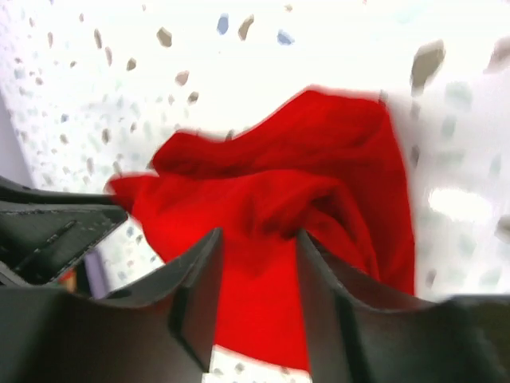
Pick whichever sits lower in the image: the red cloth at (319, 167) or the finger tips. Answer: the finger tips
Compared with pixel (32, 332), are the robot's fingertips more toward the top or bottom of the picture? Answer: top
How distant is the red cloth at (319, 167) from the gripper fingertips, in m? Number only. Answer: 0.083
